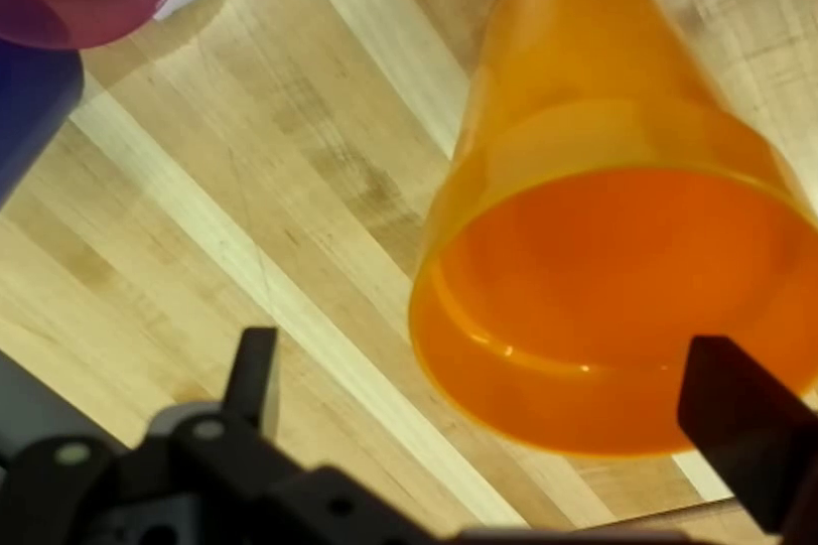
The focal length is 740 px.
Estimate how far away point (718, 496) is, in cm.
42.9
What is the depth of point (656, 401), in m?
0.19
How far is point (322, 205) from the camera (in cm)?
34.1
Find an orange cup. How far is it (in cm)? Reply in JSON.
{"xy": [629, 237], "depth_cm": 20.6}
